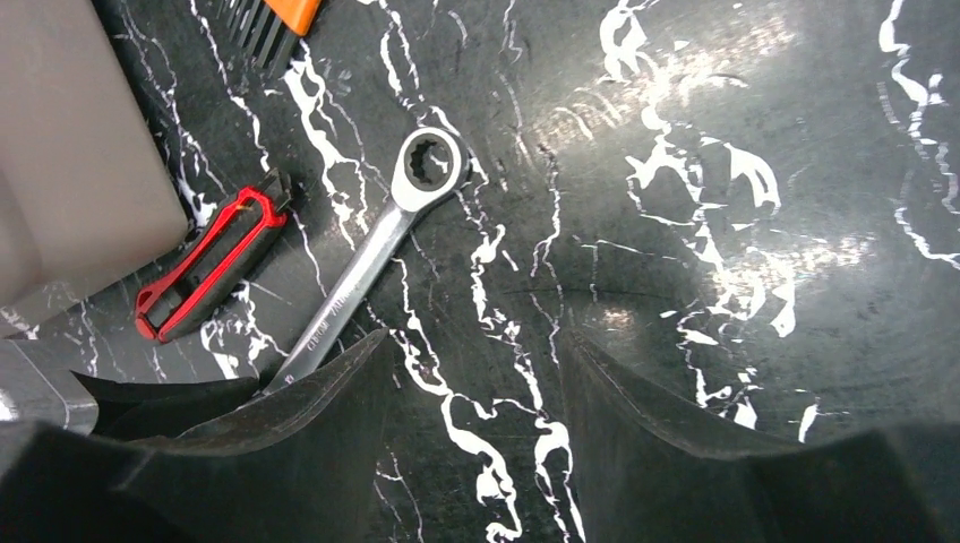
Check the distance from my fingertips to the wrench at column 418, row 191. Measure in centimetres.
The distance separating the wrench at column 418, row 191 from the fingertips is 10.2 cm.
